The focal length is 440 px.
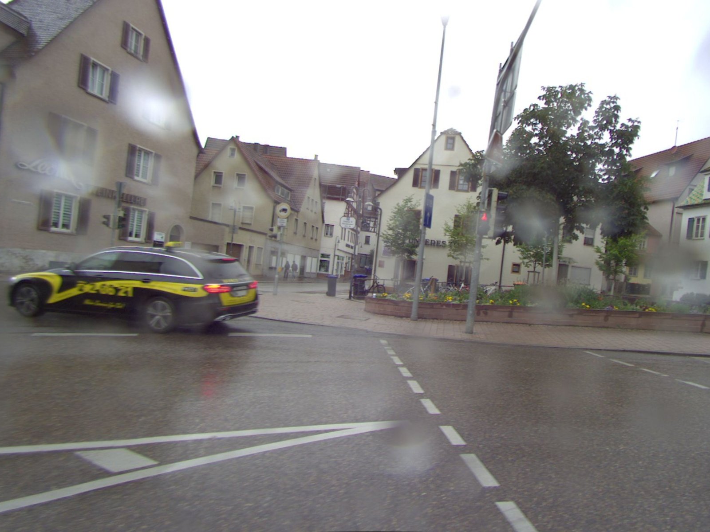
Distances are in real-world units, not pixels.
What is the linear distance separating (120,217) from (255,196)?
1840 centimetres

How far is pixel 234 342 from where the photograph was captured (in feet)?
25.1

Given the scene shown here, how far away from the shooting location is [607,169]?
44.3ft

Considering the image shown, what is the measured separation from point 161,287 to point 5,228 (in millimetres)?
15080

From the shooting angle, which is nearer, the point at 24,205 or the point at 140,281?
the point at 140,281

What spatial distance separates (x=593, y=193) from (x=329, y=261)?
4150cm

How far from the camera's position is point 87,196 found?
70.4 feet

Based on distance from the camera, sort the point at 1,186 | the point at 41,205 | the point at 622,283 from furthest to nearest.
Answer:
the point at 622,283, the point at 41,205, the point at 1,186

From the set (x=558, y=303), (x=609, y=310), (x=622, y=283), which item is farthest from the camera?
(x=622, y=283)

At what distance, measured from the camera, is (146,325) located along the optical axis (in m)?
8.31

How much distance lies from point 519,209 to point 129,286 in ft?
38.0

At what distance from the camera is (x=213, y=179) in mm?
41932

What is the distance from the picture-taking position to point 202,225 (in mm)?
29833

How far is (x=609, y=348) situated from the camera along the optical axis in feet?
27.5

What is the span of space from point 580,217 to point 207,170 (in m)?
33.2

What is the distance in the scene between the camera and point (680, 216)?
34057mm

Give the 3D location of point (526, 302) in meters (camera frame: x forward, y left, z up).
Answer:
(12.13, -4.87, -1.00)

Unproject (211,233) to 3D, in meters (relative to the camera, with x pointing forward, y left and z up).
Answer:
(30.89, 9.90, 2.15)

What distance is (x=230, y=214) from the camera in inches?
1529

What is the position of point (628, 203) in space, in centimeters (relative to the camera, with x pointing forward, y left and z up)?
(1451, -934, 206)

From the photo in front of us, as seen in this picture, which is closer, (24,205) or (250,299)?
(250,299)

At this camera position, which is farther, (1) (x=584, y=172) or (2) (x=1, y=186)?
(2) (x=1, y=186)

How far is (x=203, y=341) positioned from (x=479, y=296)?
370 inches
